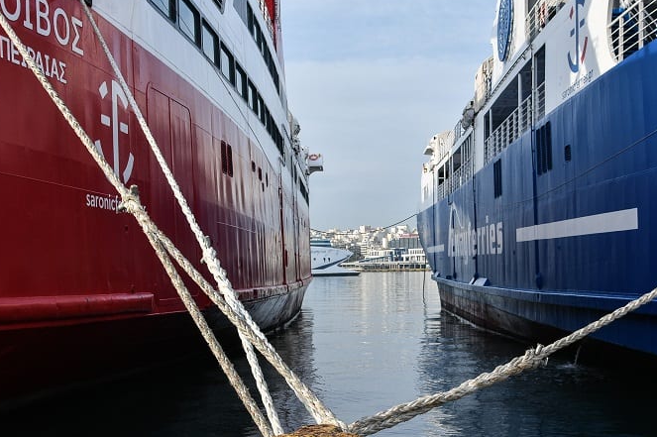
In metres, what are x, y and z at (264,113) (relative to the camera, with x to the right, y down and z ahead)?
(-1.37, -2.23, 15.94)

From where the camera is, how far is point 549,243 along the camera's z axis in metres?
10.8

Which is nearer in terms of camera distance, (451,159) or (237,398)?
(237,398)

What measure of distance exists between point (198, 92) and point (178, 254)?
6.20 m

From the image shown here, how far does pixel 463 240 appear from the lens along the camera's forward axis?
18990 millimetres

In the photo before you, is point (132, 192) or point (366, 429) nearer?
point (366, 429)

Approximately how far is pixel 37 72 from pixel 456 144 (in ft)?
58.6

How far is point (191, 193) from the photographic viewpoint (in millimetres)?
8909

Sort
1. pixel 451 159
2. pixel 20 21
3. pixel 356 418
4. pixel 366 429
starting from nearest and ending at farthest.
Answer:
pixel 366 429
pixel 20 21
pixel 356 418
pixel 451 159

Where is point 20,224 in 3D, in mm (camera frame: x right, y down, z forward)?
(-2339, 46, 5685)

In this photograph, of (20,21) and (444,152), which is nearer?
(20,21)

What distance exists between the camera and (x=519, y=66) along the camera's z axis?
43.7 ft

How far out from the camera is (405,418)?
3.27 meters

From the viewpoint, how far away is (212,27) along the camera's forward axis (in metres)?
10.8

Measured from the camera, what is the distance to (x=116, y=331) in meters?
6.85

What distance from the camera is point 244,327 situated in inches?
140

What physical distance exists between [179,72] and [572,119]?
5.03 metres

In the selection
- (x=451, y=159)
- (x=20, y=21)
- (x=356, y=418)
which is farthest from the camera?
(x=451, y=159)

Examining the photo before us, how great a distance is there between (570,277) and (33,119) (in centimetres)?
693

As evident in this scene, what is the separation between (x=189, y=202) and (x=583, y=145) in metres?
4.90

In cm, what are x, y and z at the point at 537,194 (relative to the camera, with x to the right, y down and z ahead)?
(319, -36, 1136)

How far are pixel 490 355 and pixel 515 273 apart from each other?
4.89ft

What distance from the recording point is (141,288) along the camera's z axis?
7.23m
